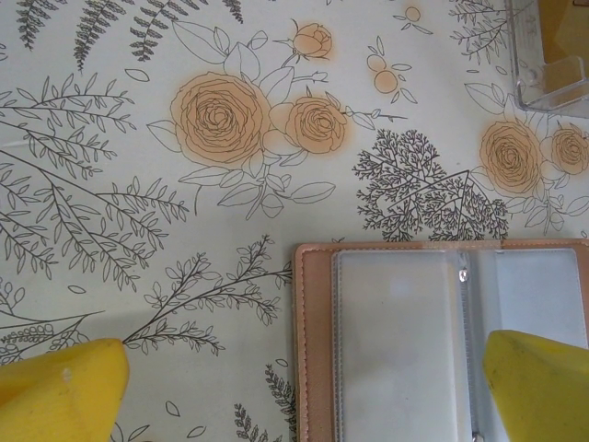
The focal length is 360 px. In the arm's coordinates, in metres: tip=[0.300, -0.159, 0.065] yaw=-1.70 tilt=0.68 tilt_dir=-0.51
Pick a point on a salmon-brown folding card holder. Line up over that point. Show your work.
Salmon-brown folding card holder: pixel (396, 319)
Spot straight below the gripper: (267, 330)
Gap right in the picture: about 0.055 m
Gap up in the picture: about 0.002 m
Picture right, in the arm's axes = (cos(yaw), sin(yaw)) = (cos(-1.70), sin(-1.70)) = (-0.129, -0.992)
Picture up, in the arm's axes = (-sin(yaw), cos(yaw)) = (0.992, -0.129)
Move = gap right * picture right + gap up * picture up = 0.055 * (-0.129, -0.992) + 0.002 * (0.992, -0.129) = (-0.005, -0.055) m
Target = tip + move = (0.300, -0.159) + (-0.005, -0.055) = (0.295, -0.214) m
Length of the move = sqrt((-0.005)^2 + (-0.055)^2) = 0.055 m
Lined up already (within 0.02 m)? 0.055 >= 0.02, so no
